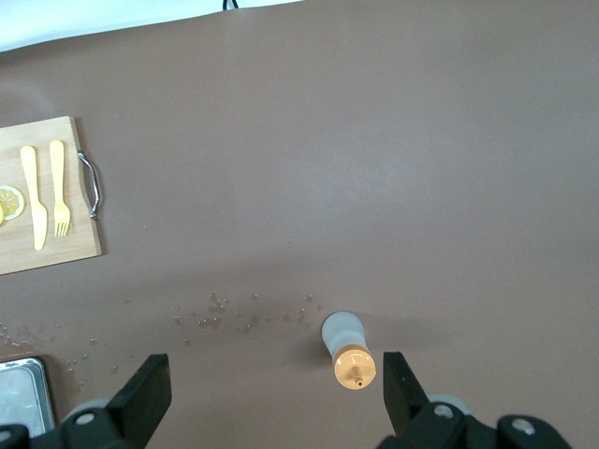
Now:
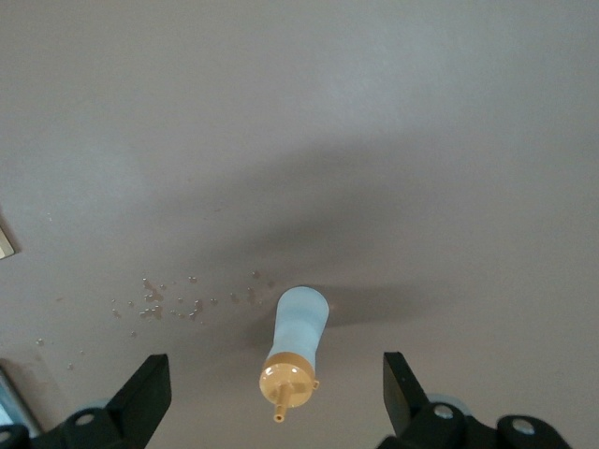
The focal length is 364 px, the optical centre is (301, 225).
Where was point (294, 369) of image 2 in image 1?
[361, 355]
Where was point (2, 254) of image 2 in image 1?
[90, 255]
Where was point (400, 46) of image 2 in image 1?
[436, 150]
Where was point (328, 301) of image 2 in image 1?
[363, 326]
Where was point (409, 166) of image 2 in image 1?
[434, 230]
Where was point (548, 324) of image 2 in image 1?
[525, 363]
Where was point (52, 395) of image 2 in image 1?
[85, 398]
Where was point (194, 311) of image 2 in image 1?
[248, 325]
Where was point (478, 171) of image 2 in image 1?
[480, 239]
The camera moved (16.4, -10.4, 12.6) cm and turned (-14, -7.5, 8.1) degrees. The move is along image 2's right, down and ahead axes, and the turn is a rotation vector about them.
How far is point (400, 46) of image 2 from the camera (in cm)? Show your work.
In image 1: (436, 150)
Lens distortion: small
With the camera's turn undone = (436, 150) rotated by (14, 7.5, -8.1) degrees = (489, 16)
Parallax in x = 489 - 400 = 89 px
Pixels from centre = 489 - 301 = 188 px
Depth = (focal length · move right - pixels from centre · move ahead) / parallax = (364 · 16.4 - 188 · 12.6) / 89 = (5969.6 - 2368.8) / 89 = 3600.8 / 89 = 40.5 cm
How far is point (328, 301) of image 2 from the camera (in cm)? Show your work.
In image 1: (363, 326)
Lens distortion: small
With the camera's turn undone = (363, 326) rotated by (14, 7.5, -8.1) degrees = (418, 224)
Parallax in x = 418 - 328 = 90 px
Pixels from centre = 418 - 301 = 117 px
Depth = (focal length · move right - pixels from centre · move ahead) / parallax = (364 · 16.4 - 117 · 12.6) / 90 = (5969.6 - 1474.2) / 90 = 4495.4 / 90 = 49.9 cm
